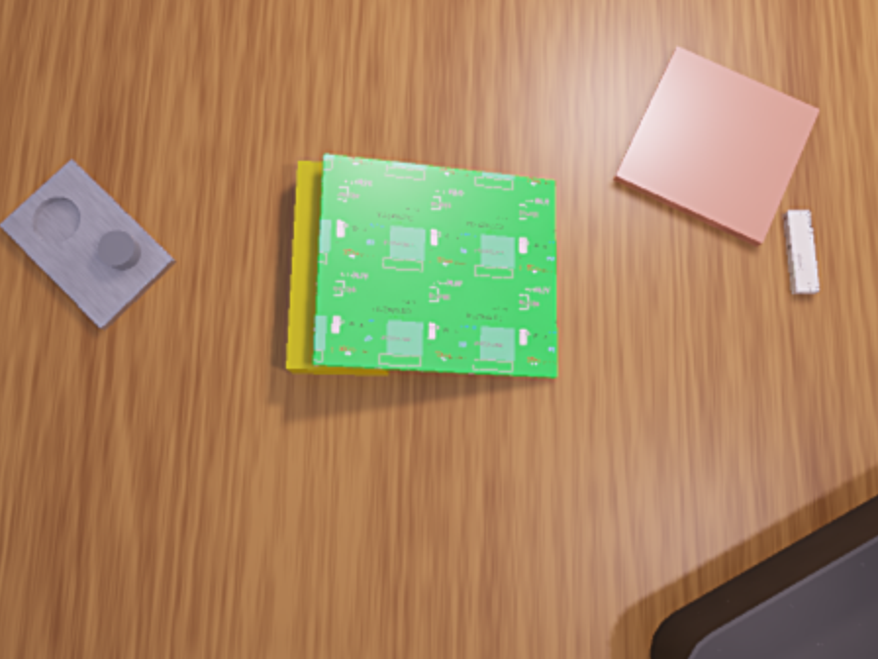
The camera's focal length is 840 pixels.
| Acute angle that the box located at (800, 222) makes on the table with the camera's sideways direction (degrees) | 89 |
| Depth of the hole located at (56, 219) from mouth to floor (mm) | 8 |
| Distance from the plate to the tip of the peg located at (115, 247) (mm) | 14 |
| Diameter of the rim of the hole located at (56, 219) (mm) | 32 |
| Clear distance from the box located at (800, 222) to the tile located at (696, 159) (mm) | 7 |
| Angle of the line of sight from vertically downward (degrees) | 9 |
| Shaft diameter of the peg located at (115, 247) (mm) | 24 |
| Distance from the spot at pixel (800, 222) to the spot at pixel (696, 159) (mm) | 79 |
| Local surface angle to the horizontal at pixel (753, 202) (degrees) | 0 |
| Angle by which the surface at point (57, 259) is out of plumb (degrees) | 90 |
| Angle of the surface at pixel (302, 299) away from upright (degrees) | 90 |
